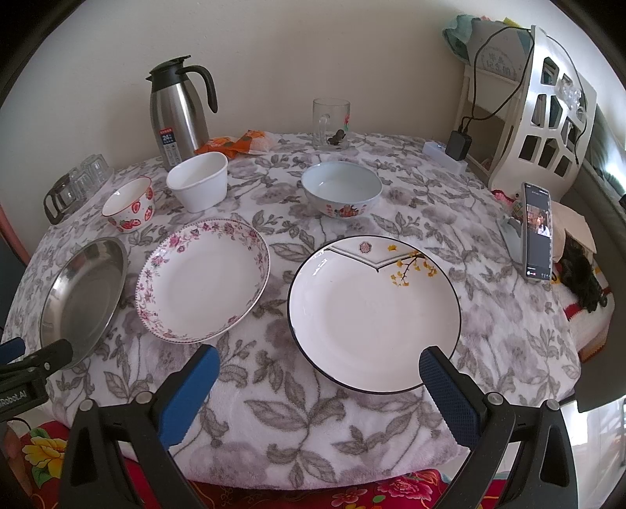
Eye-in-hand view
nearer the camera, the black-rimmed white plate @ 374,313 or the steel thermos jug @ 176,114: the black-rimmed white plate
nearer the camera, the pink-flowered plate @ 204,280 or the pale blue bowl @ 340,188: the pink-flowered plate
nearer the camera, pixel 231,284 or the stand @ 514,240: pixel 231,284
